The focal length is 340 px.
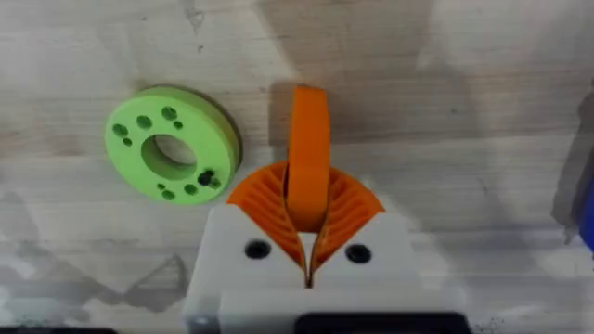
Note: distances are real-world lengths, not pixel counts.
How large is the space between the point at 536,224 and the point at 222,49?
28.3cm

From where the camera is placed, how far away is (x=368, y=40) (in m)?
0.21

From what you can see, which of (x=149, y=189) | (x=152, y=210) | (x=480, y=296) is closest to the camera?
(x=149, y=189)

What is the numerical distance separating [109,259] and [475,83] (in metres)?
0.34

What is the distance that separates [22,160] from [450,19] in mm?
325

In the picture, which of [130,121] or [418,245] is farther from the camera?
[418,245]

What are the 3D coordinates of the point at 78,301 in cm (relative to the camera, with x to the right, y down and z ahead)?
(-23.7, 14.9, 36.1)

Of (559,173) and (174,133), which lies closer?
(174,133)

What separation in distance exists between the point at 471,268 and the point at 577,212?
0.317 ft

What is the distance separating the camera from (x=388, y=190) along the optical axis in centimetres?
26.9

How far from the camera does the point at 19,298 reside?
1.186 ft

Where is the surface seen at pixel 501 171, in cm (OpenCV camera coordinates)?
(15.1, 0.7, 25.5)

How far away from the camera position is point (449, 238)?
0.966 feet

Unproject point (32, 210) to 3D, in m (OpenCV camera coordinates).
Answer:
(-0.232, 0.042, 0.294)

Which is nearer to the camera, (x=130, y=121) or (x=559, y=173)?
(x=130, y=121)

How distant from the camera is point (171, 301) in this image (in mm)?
356

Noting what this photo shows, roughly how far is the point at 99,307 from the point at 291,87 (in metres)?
0.33

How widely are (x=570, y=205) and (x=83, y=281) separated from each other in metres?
0.45

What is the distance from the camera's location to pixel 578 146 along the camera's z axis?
242 mm

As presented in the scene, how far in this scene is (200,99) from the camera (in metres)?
0.22

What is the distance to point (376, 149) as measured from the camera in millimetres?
250

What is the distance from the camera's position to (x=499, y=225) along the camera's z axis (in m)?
0.28

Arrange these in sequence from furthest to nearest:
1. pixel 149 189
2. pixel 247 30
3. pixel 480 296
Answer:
1. pixel 480 296
2. pixel 149 189
3. pixel 247 30
